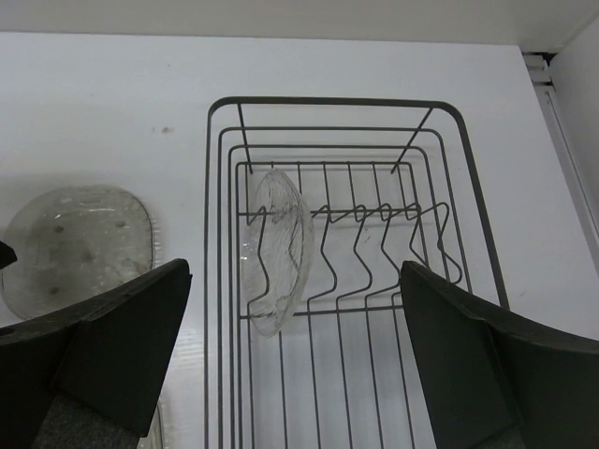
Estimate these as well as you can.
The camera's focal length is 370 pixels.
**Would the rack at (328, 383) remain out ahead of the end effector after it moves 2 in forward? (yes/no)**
No.

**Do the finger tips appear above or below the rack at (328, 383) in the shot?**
Above.

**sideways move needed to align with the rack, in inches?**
Right 1.0 in.

